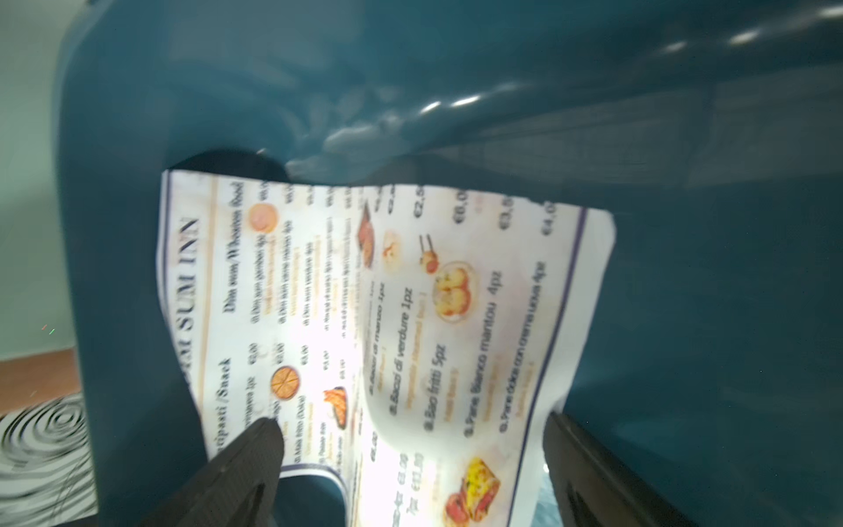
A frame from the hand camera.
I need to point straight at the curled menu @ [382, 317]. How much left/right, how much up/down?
left 12mm, then up 25mm
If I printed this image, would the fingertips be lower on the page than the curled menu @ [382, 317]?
yes
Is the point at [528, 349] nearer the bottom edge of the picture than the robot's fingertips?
no
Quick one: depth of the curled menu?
104mm
